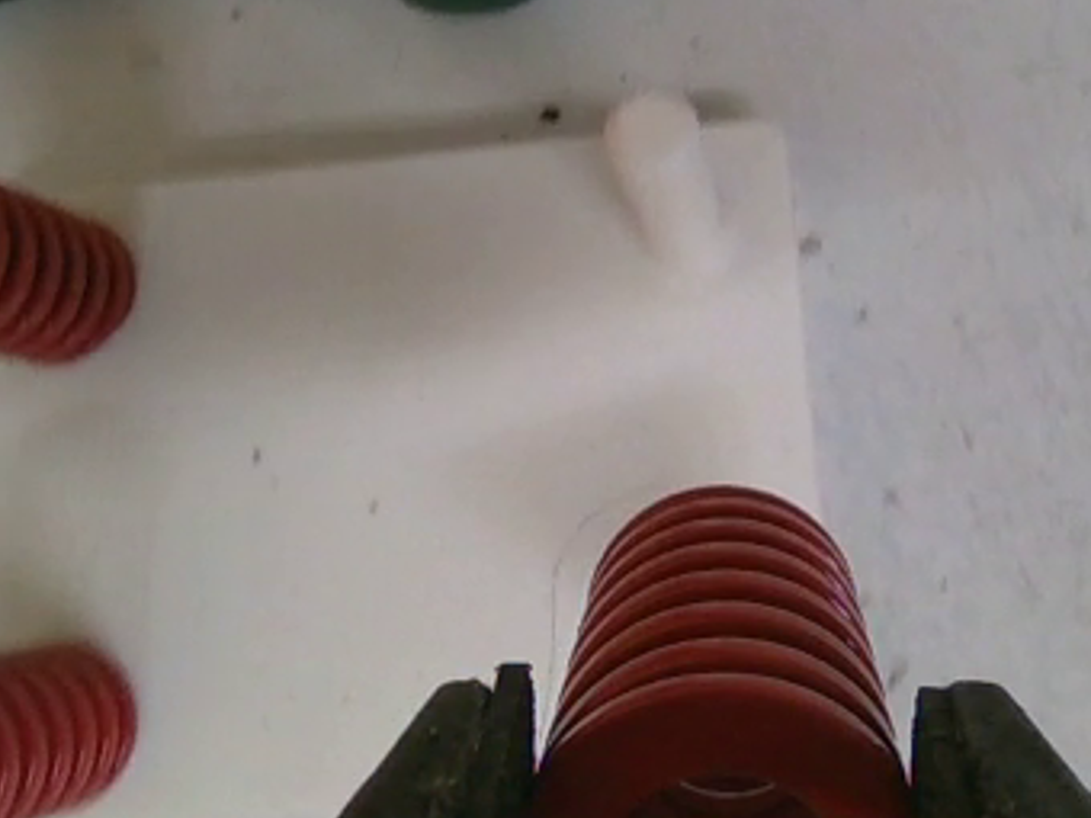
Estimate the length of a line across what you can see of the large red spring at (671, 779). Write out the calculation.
Actual size ≈ 2.5 cm
Opposite edges: (540, 779), (903, 779)
Size in the image = 903 - 540 = 363 px
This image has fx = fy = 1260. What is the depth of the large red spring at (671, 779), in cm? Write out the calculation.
Depth = focal length × actual size / size in the image = 1260 × 2.5 / 363 = 8.7 cm
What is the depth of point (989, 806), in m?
0.074
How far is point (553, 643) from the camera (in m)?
0.229
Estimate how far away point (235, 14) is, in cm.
26.0
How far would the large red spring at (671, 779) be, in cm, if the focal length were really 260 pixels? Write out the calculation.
Depth = focal length × actual size / size in the image = 260 × 2.5 / 363 = 1.8 cm
